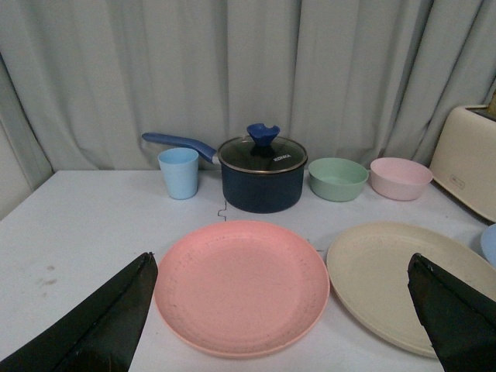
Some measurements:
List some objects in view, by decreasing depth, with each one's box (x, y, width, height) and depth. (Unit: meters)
1. green bowl: [308, 158, 61, 44], 0.677 m
2. pink bowl: [370, 157, 62, 44], 0.674 m
3. gray curtain: [0, 0, 496, 170], 0.590 m
4. cream toaster: [430, 105, 66, 117], 0.579 m
5. blue cup: [158, 147, 40, 53], 0.560 m
6. dark blue saucepan: [142, 123, 166, 90], 0.545 m
7. light blue bowl: [480, 224, 16, 43], 0.514 m
8. beige plate: [327, 222, 169, 135], 0.449 m
9. pink plate: [154, 221, 176, 137], 0.420 m

